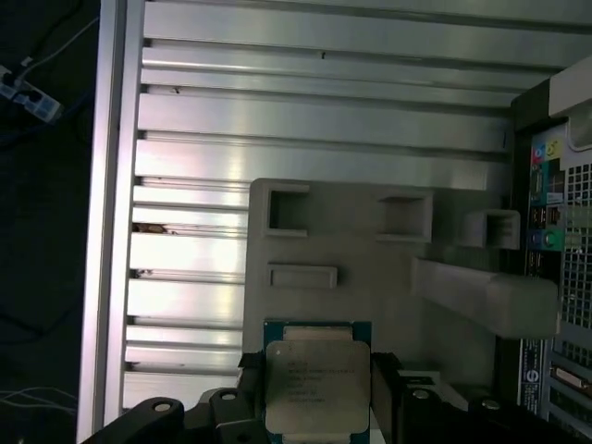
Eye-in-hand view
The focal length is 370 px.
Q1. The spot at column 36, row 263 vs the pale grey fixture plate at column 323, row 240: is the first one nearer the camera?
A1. no

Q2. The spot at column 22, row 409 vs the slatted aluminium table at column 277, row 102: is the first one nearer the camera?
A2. no

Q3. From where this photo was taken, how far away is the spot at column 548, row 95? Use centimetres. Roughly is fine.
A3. It's 27 cm away.

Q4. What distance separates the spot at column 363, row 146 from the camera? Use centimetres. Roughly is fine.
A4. The camera is 32 cm from the spot at column 363, row 146.

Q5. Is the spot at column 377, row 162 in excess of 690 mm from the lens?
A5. no

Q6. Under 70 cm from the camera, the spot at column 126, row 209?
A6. yes

